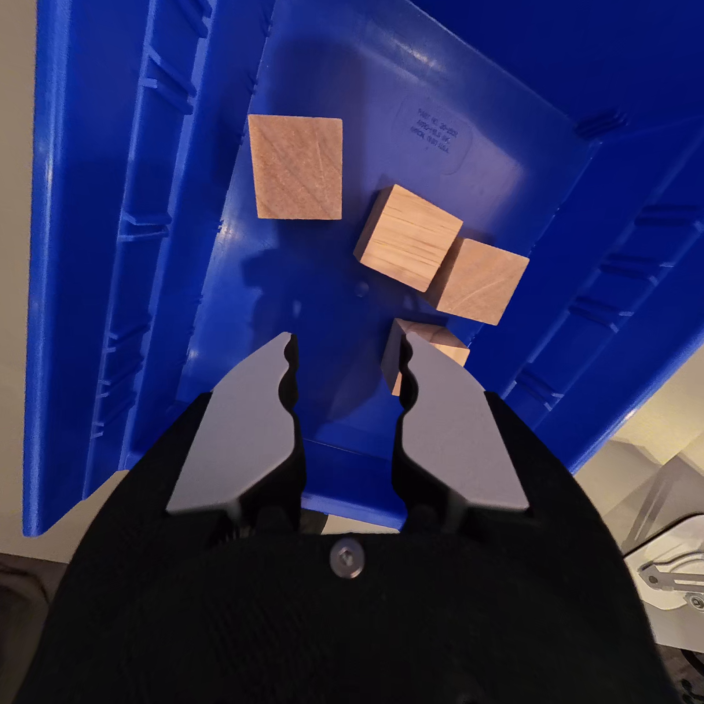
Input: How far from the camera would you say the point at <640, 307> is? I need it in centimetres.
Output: The camera sees the point at <640, 307> at a depth of 12.9 cm.
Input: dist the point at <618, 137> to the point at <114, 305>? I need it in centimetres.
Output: The point at <618, 137> and the point at <114, 305> sit about 25.8 cm from each other.
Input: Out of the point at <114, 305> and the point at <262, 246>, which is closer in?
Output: For the point at <114, 305> versus the point at <262, 246>, closer to the camera is the point at <114, 305>.
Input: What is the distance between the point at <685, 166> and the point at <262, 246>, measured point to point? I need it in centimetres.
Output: A straight line from the point at <685, 166> to the point at <262, 246> would be 20.6 cm long.
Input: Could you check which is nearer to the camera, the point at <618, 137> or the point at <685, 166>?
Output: Between the point at <685, 166> and the point at <618, 137>, the nearer to the camera turns out to be the point at <685, 166>.
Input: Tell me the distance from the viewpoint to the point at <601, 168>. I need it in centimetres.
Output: Seen from the camera, the point at <601, 168> lies at a depth of 16.4 cm.
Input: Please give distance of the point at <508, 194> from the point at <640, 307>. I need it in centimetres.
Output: The straight-line distance between the point at <508, 194> and the point at <640, 307> is 9.4 cm.
